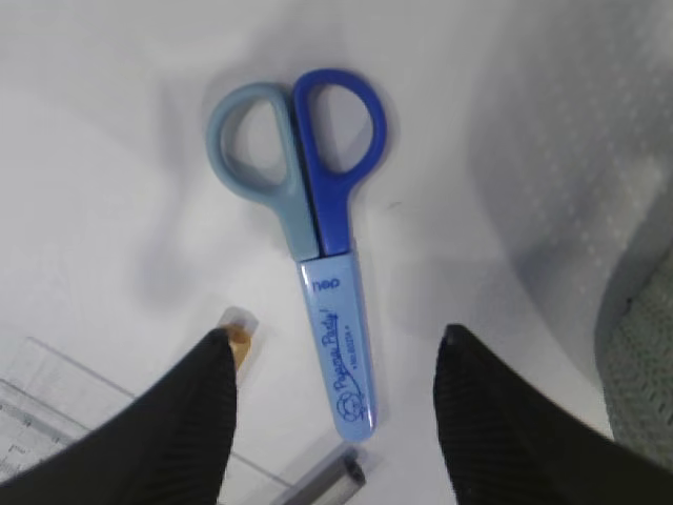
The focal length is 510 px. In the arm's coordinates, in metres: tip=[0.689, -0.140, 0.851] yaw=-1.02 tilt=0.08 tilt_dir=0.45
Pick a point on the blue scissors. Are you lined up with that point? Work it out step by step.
Blue scissors: at (309, 202)
Spot straight below the gripper: (330, 270)
Offset right in the picture ≈ -0.006 m
Offset up in the picture ≈ 0.020 m
Picture right, in the arm's axes = (cos(yaw), sin(yaw)) = (cos(-1.02), sin(-1.02)) = (0.523, -0.852)
Picture up, in the arm's axes = (-sin(yaw), cos(yaw)) = (0.852, 0.523)
Move = offset right * picture right + offset up * picture up = -0.006 * (0.523, -0.852) + 0.020 * (0.852, 0.523) = (0.014, 0.016) m
Goal = tip + move = (0.689, -0.140) + (0.014, 0.016) = (0.703, -0.124) m
Distance to move = sqrt(0.014^2 + 0.016^2) = 0.021 m
Lined up (within 0.02 m)? 0.021 >= 0.02, so no
